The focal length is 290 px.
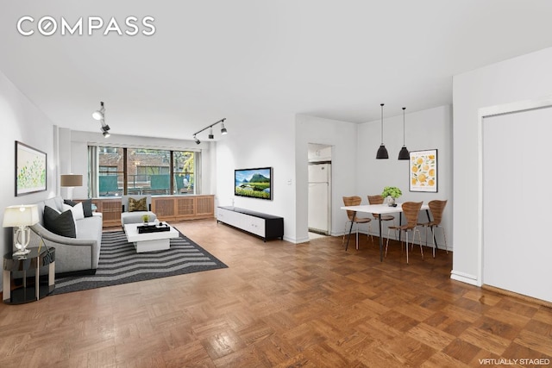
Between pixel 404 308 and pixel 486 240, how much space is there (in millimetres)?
1502

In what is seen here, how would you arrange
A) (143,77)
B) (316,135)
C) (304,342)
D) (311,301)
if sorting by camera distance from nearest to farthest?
1. (304,342)
2. (311,301)
3. (143,77)
4. (316,135)

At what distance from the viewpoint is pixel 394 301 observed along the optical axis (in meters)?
3.11

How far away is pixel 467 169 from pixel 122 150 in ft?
28.3

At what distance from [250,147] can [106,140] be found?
4186 mm

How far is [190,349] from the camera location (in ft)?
7.34

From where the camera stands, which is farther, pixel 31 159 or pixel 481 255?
pixel 31 159

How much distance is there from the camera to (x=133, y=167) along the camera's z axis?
8805 mm

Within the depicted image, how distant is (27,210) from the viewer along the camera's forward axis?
3.24 meters

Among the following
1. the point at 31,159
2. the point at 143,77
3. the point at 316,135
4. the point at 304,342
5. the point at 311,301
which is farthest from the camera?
the point at 316,135

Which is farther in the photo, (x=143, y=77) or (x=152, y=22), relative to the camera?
(x=143, y=77)

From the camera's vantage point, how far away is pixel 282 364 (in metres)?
2.06

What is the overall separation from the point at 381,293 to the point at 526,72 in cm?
286

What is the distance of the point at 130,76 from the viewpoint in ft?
11.9

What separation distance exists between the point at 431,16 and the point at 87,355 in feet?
12.2

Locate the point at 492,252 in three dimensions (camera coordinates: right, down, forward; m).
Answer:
(2.58, 0.81, 3.46)

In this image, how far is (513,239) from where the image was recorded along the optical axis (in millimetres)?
3299

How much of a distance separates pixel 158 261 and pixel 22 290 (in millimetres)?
1611

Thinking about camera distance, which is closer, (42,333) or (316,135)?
(42,333)

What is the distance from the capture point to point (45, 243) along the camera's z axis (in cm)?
361

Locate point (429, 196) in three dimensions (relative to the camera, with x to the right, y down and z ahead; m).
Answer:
(2.94, 0.25, 5.54)

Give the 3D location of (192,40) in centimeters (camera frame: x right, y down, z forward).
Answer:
(-78, -134, 272)

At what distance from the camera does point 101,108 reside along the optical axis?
203 inches
